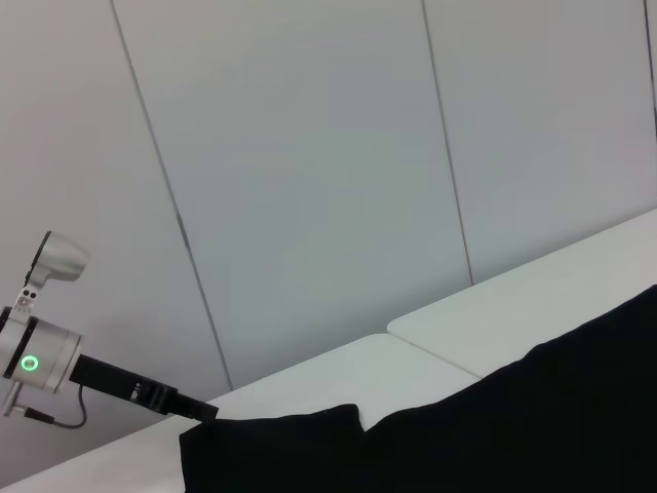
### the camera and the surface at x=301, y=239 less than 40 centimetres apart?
No.

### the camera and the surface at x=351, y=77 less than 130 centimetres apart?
Yes.

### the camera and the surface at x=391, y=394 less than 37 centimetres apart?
No.

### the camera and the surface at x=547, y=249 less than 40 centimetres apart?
No.

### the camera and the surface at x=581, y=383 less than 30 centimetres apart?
No.

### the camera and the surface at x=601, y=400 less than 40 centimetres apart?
No.

